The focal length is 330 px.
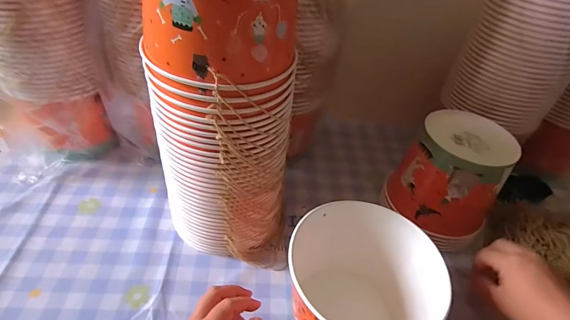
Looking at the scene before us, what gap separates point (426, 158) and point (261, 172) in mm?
242

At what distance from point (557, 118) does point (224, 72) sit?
2.133ft

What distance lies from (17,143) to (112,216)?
0.687 feet

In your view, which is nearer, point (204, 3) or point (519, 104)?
point (204, 3)

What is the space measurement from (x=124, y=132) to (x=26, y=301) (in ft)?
0.894

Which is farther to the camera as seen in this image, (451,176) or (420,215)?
(420,215)

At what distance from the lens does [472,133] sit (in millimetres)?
505

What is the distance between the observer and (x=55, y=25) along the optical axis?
1.484ft

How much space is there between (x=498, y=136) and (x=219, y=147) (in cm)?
40.6

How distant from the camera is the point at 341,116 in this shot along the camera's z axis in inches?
31.28

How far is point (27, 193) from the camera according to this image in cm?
53.1

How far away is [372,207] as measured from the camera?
404 millimetres

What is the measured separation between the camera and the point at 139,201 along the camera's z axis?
0.543 m

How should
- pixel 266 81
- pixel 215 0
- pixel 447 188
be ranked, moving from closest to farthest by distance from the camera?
pixel 215 0, pixel 266 81, pixel 447 188

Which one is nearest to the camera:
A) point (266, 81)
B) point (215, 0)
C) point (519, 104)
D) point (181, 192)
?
point (215, 0)

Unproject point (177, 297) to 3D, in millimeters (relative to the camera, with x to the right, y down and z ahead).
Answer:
(-140, 178, 429)

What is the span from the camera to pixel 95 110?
21.71 inches

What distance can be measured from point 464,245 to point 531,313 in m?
0.199

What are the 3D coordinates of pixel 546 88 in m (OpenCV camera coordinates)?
(0.377, -0.103, 0.489)

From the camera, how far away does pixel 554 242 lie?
485 mm

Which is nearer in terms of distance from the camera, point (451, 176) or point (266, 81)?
point (266, 81)

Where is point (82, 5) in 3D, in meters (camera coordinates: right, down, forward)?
(-0.271, -0.206, 0.448)

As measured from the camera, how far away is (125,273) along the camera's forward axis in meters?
0.447
